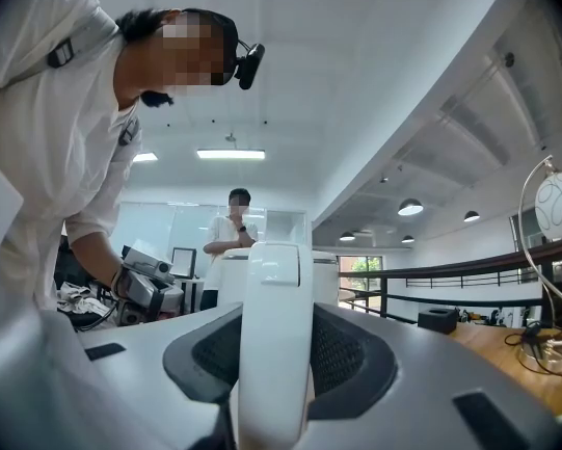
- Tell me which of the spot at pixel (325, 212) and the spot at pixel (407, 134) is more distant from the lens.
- the spot at pixel (325, 212)
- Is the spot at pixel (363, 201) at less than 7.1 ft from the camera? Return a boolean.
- false
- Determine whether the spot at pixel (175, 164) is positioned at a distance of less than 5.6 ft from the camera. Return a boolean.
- false
